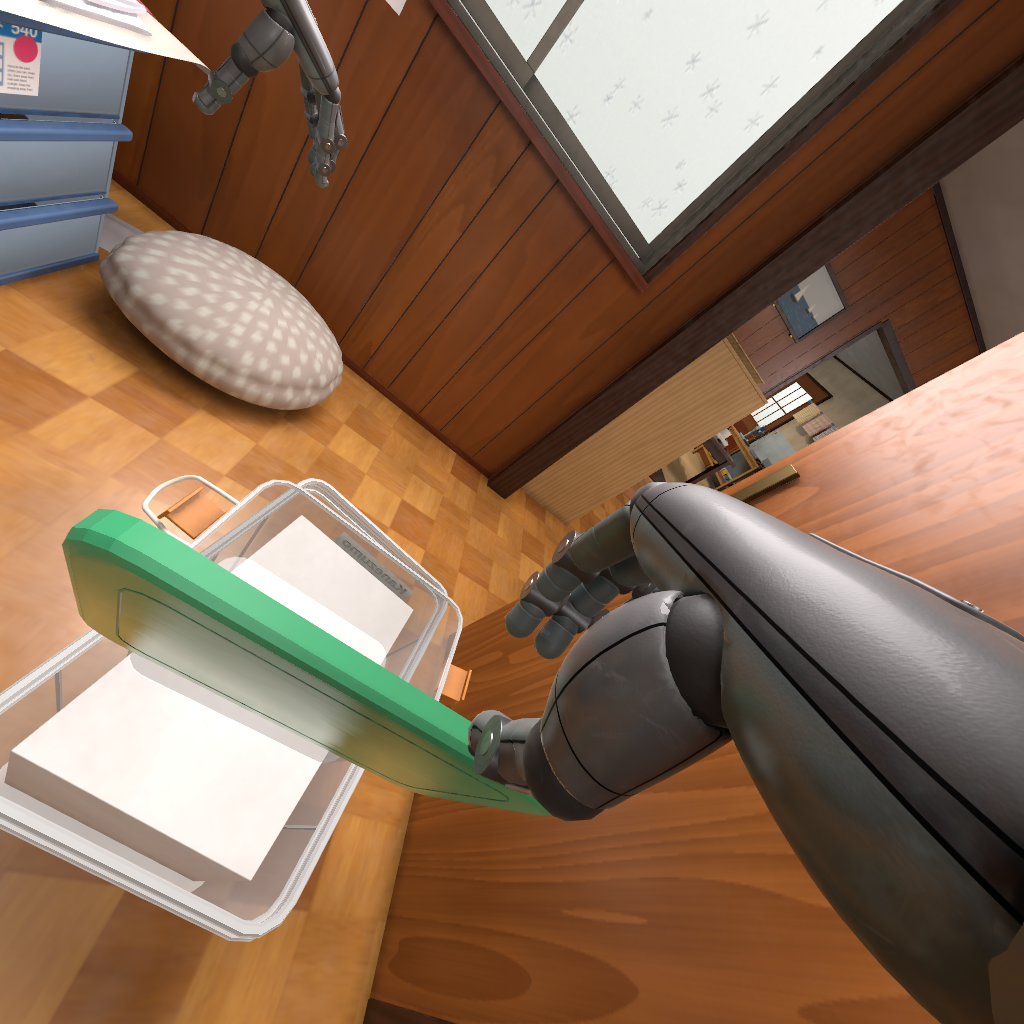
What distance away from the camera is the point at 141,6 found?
27.02 inches

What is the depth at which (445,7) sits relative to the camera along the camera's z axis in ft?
2.96

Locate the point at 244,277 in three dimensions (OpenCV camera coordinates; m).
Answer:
(-0.665, -0.583, 0.996)

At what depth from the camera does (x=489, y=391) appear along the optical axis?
154.4 cm

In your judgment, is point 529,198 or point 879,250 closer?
point 529,198

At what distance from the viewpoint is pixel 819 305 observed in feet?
9.19

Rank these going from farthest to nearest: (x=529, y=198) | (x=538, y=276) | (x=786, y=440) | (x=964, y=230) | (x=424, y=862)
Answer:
(x=786, y=440)
(x=964, y=230)
(x=538, y=276)
(x=529, y=198)
(x=424, y=862)

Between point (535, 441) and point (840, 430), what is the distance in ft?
3.68

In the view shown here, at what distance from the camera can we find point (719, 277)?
48.32 inches

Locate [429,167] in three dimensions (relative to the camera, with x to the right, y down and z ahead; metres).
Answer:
(-0.228, -0.953, 1.109)

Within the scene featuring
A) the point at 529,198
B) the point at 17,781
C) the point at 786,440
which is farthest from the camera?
the point at 786,440

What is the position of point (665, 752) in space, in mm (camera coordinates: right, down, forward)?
(31, 49, 82)

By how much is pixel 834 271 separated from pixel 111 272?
12.071 feet

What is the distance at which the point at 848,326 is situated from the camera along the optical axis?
288.6 cm

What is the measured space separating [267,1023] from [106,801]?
19.59 inches

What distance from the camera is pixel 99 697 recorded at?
0.48 m

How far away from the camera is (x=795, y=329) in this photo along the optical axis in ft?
9.57

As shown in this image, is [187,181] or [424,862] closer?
[424,862]

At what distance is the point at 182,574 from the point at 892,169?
5.347 ft

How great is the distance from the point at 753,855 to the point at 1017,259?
3.50 m

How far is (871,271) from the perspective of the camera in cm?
265.4

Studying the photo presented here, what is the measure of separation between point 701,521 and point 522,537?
5.565ft

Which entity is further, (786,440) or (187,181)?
(786,440)
